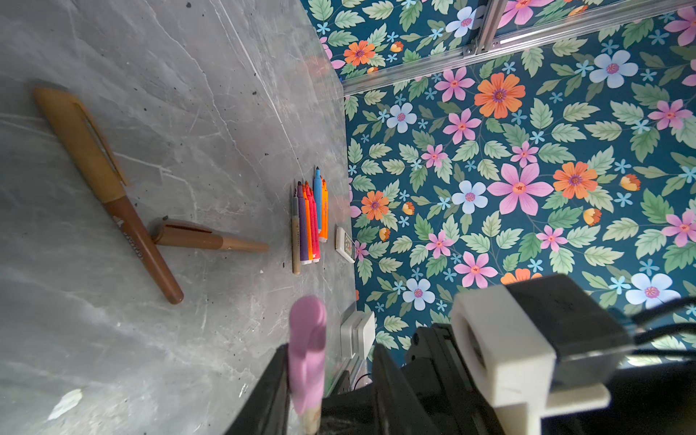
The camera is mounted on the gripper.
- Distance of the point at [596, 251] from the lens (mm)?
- 589 mm.
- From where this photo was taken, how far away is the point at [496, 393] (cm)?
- 8.7 cm.
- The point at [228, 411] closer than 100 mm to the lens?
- No.
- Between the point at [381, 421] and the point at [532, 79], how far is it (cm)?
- 87.4 cm.
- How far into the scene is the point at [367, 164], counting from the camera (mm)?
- 786 mm.
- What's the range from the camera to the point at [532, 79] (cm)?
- 65.1 cm.
